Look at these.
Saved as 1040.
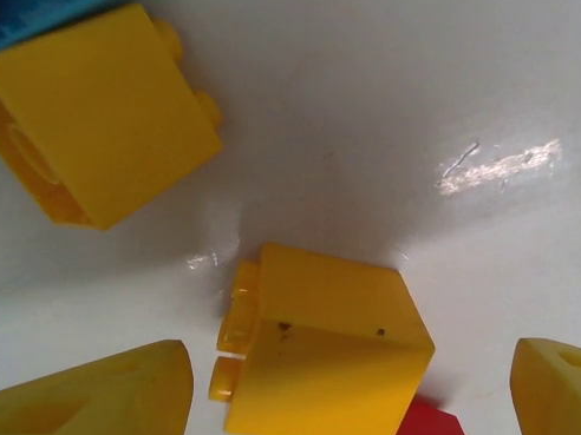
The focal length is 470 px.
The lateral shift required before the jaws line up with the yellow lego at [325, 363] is 5 mm left.
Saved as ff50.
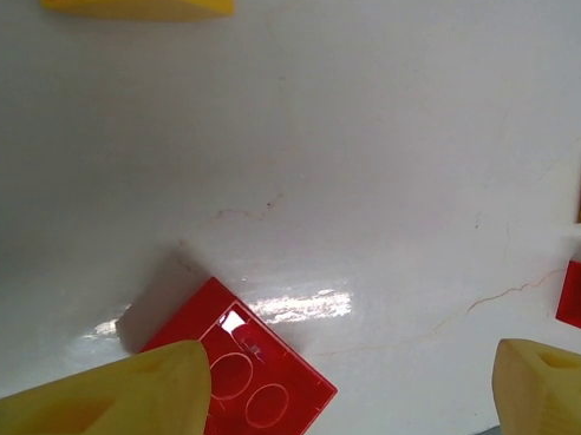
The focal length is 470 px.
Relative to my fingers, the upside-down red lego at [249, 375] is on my left.
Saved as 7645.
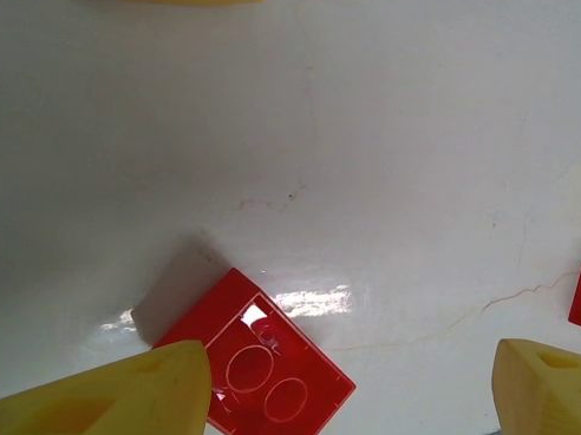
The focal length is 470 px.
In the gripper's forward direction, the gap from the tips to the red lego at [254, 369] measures 17 mm.
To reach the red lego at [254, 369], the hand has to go left.
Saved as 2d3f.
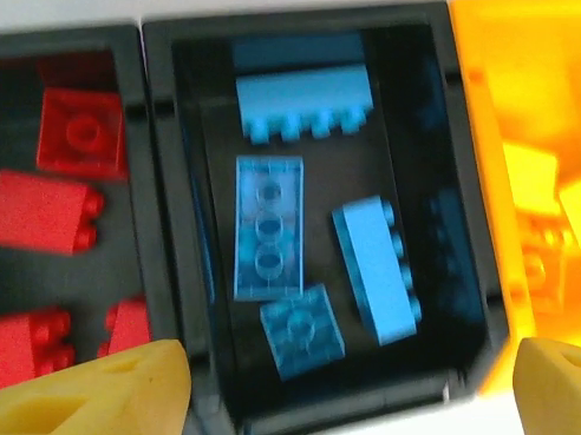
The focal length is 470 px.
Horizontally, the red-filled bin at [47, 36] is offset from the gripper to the left.
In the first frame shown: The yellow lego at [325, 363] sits 95 mm from the camera.
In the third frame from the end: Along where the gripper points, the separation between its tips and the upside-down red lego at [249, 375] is 19 mm.
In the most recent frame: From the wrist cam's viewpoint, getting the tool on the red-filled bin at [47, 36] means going up.
